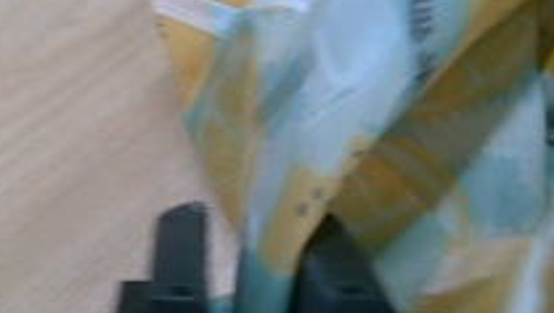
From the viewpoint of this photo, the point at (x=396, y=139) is 121 millimetres away.
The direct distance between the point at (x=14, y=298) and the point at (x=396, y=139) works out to 100 millimetres.
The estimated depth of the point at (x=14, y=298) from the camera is 136 millimetres.
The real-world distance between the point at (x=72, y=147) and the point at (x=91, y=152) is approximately 6 millimetres.
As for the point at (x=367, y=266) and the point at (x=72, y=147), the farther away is the point at (x=72, y=147).
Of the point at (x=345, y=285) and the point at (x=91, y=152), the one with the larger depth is the point at (x=91, y=152).
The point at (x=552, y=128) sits 106 millimetres from the camera.
